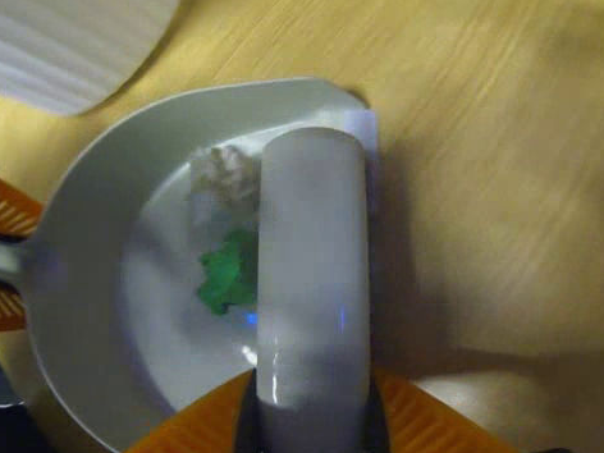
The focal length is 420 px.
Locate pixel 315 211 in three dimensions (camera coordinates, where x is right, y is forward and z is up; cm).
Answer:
(0.4, 13.1, 0.5)

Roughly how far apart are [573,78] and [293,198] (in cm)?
15.8

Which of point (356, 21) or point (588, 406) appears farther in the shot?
point (356, 21)

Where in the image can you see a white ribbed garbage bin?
(23,5)

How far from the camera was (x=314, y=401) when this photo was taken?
0.396ft

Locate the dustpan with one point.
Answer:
(90, 268)

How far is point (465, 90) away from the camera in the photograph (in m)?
0.184

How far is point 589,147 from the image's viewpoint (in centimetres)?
15.4

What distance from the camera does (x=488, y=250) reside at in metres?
0.170

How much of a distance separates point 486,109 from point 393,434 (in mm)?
165

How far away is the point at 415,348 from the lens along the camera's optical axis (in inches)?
6.88

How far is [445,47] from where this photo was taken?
0.190 metres

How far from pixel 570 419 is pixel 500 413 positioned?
36 mm

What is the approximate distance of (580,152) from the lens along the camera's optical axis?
0.512 ft

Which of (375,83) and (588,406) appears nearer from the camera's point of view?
(588,406)

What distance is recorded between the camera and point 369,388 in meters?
0.132

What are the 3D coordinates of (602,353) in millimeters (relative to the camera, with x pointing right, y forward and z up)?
(133, 139, -67)

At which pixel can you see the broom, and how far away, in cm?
[312, 268], 12.8 cm

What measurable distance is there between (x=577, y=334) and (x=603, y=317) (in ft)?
0.048
